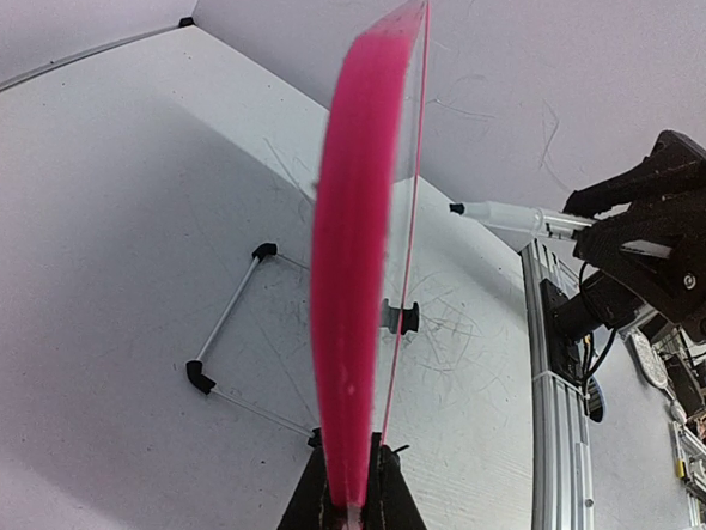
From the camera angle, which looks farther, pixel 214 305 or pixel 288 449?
pixel 214 305

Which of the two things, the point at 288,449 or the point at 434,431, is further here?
the point at 434,431

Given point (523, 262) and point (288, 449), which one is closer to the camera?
point (288, 449)

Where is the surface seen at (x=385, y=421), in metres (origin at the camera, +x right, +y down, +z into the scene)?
(0.028, 0.133, 0.327)

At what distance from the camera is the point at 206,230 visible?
0.356 m

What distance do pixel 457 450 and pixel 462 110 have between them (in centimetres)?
49.6

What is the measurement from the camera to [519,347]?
1.680 feet

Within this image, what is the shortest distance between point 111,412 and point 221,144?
322 millimetres

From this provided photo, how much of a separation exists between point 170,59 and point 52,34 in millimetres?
182

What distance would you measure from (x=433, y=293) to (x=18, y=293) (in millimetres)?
422

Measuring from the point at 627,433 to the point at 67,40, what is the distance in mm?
1019

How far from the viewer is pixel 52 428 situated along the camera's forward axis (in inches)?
7.50

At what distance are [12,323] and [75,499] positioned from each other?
0.125m

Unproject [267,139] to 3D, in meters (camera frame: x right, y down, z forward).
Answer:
(-0.109, -0.159, 0.491)

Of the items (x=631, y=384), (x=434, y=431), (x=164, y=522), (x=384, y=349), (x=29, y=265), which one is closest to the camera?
(x=164, y=522)

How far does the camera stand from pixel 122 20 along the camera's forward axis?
455mm

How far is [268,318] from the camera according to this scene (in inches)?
13.23

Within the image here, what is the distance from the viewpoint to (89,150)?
1.079 ft

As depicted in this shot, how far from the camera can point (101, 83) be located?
39.0cm

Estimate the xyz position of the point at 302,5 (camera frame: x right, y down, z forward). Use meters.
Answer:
(-0.083, -0.416, 0.560)

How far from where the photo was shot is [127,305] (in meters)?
0.271

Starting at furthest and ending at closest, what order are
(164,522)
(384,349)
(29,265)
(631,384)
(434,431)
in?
(631,384)
(384,349)
(434,431)
(29,265)
(164,522)

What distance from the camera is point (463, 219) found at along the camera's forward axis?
0.649 metres
